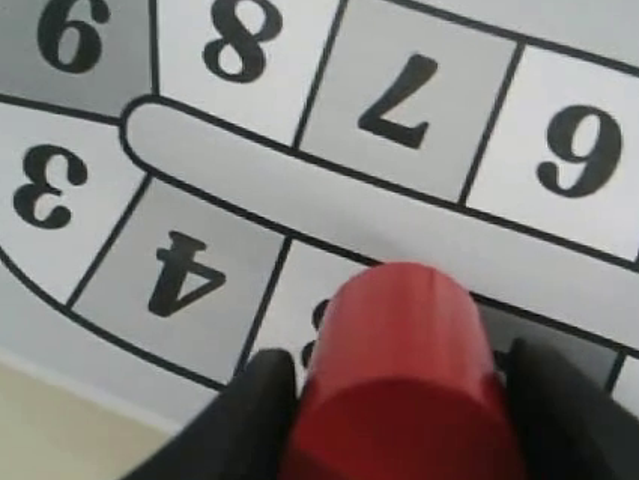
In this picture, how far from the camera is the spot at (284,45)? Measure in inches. 7.6in
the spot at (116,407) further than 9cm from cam yes
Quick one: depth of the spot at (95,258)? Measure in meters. 0.209m
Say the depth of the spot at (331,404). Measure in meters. 0.098m
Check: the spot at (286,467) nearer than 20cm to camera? yes
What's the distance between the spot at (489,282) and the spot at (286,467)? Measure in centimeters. 10.3cm
